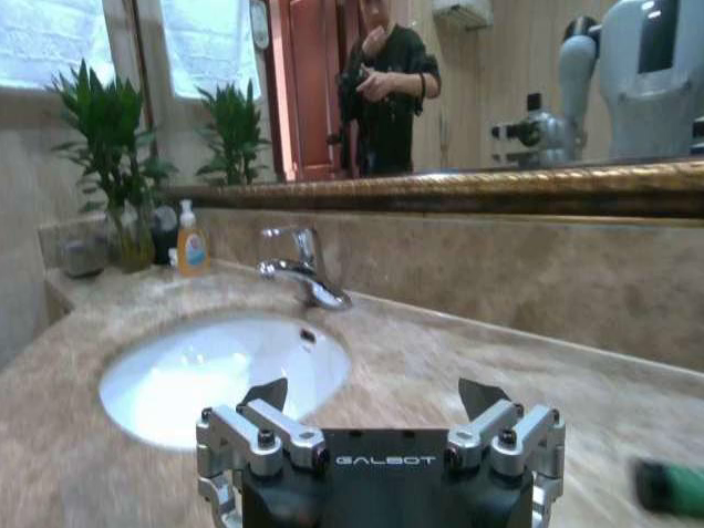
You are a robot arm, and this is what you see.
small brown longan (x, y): no small brown longan in this image
